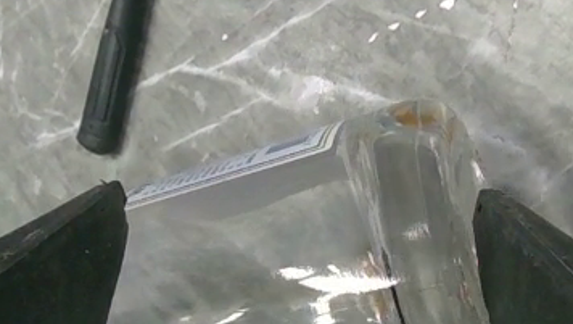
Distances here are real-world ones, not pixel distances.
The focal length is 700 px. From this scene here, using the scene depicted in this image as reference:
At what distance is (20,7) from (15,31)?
13 mm

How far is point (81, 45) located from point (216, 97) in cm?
8.7

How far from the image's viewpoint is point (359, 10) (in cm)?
24.5

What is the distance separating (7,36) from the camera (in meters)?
0.364

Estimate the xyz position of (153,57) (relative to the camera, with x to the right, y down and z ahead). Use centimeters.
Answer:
(-5.8, -4.6, 30.5)

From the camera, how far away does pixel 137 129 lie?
31.5 cm

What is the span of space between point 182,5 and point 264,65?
0.164 feet

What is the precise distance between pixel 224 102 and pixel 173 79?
30mm

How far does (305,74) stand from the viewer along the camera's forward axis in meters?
0.261

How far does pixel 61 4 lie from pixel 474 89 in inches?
8.26

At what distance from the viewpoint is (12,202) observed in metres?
0.373

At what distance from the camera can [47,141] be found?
35.2 centimetres

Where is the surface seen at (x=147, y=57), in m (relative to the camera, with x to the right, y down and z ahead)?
(-0.061, -0.046, 0.308)

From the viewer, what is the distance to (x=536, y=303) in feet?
0.329

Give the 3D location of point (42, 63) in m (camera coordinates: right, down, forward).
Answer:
(-0.121, -0.049, 0.350)

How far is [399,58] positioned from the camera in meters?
0.238

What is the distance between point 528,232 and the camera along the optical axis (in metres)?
0.109

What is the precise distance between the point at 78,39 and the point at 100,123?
4.8cm
